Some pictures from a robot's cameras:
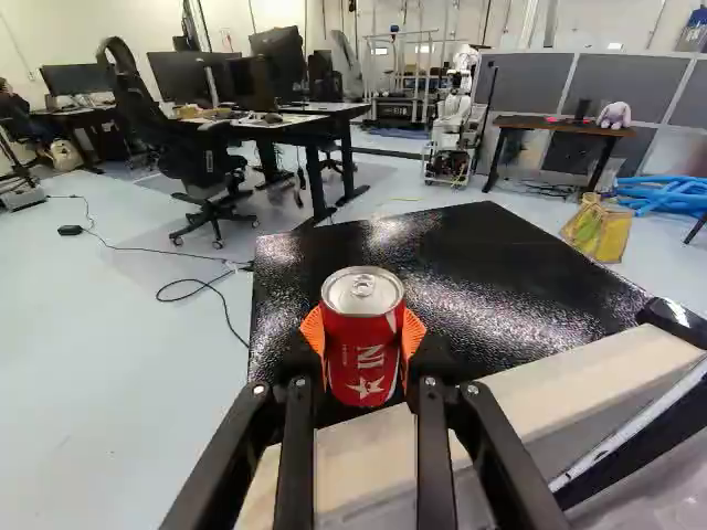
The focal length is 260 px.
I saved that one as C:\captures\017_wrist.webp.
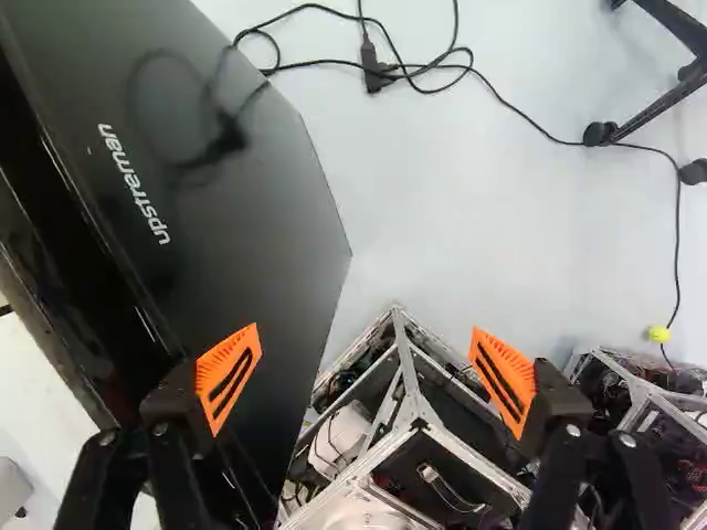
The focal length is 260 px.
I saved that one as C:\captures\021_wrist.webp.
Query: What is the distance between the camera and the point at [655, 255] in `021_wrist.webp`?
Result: 91.0 cm
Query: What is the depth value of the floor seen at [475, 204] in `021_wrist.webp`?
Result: 87.0 cm
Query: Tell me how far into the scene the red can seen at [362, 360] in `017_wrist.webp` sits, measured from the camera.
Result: 17.1 cm
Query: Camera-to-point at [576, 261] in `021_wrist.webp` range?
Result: 91.8 cm
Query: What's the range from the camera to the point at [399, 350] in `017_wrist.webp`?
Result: 18.2 cm
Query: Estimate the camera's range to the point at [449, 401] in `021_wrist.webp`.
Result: 66.3 cm
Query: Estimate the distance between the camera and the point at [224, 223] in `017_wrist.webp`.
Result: 223.5 cm
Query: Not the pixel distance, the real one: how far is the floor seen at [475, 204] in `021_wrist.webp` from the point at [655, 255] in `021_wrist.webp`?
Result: 68.9 cm
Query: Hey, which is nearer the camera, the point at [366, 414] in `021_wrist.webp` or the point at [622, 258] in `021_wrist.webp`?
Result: the point at [366, 414] in `021_wrist.webp`
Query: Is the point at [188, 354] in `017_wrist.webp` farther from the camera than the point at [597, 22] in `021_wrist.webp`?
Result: yes
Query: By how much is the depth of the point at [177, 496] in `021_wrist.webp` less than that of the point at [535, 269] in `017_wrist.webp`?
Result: 27.8 cm
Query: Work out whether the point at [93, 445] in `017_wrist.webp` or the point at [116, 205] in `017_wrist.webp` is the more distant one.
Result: the point at [116, 205] in `017_wrist.webp`
